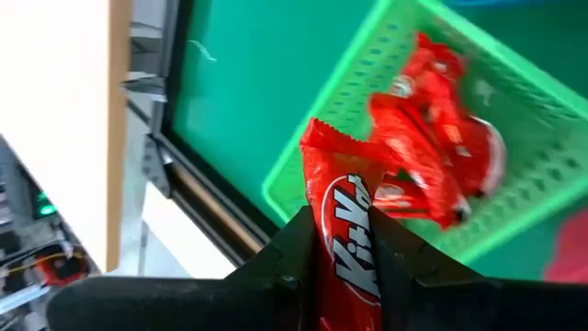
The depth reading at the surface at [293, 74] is 241 mm.
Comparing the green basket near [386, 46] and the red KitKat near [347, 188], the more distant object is the green basket.
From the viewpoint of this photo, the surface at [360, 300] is 75 mm away.
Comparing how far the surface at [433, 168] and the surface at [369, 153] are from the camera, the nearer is the surface at [369, 153].
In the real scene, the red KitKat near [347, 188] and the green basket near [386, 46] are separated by 104 mm, point to point.
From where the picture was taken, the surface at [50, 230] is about 3216 mm away.
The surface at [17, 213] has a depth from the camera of 2558 mm.
